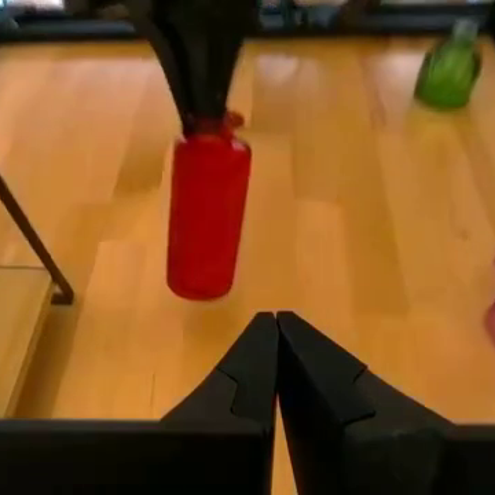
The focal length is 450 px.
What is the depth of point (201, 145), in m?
0.275
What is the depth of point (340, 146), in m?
0.495
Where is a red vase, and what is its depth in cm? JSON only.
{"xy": [213, 157], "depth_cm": 27.5}
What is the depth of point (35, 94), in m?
0.576
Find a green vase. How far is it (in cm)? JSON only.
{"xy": [451, 63], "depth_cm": 49.5}
